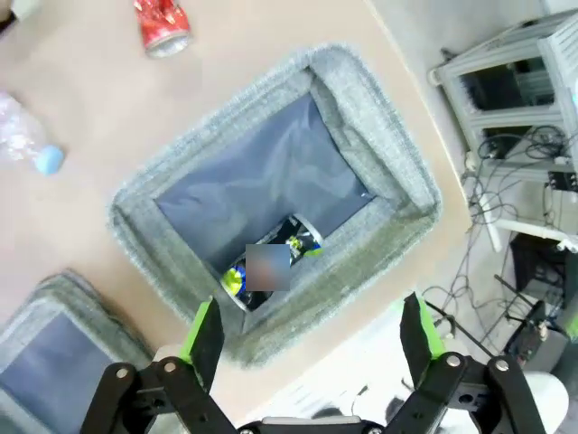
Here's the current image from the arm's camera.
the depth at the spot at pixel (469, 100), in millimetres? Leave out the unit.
1352
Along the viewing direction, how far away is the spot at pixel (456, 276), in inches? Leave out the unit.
65.4
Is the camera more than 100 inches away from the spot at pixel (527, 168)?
Nope
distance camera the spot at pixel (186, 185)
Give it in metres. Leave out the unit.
0.330
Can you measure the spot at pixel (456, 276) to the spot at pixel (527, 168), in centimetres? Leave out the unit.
73.4
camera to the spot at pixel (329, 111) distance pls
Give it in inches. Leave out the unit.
14.0
